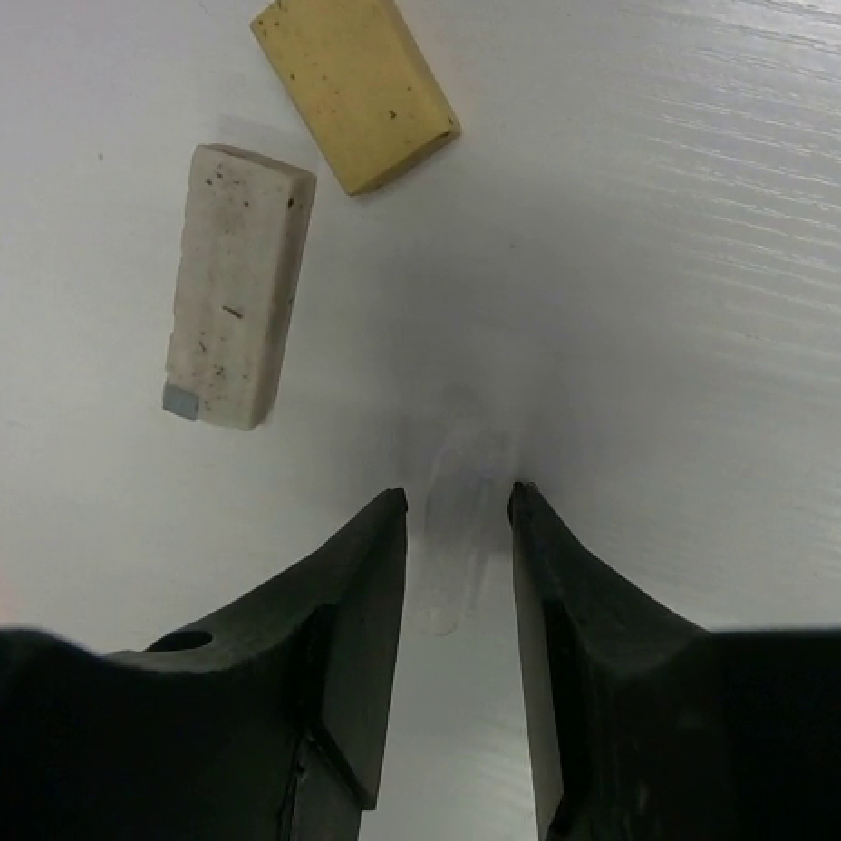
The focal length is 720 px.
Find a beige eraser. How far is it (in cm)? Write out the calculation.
Location: (338, 42)
Opposite edges: (298, 107), (414, 40)
Apparent size = sqrt((414 - 298)^2 + (107 - 40)^2) = 134 px
True size: about 2.3 cm
Distance from the camera = focal length * true size / apparent size = 720 * 2.3 / 134 = 12.4 cm
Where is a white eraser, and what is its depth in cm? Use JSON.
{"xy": [249, 202], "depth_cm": 13.1}
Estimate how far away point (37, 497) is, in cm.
18.1
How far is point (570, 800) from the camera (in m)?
0.067
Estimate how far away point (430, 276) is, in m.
0.140
